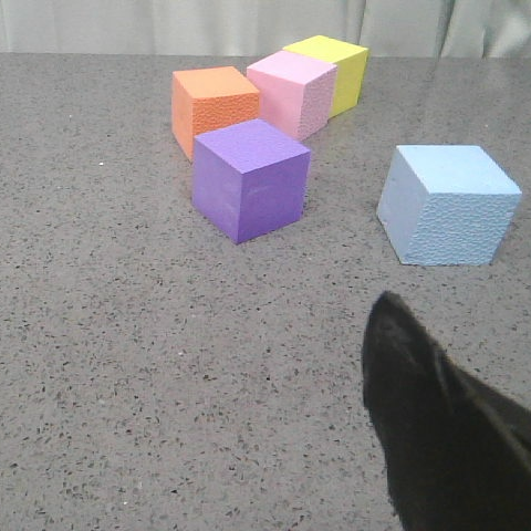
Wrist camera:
What's the grasp width for the purple cube at x=249, y=170?
Answer: 82 millimetres
Report the point-to-point distance between the purple cube at x=249, y=170 and the pebbled blue block at x=448, y=204.
Answer: 125 millimetres
distance camera the purple cube at x=249, y=170
Answer: 351 millimetres
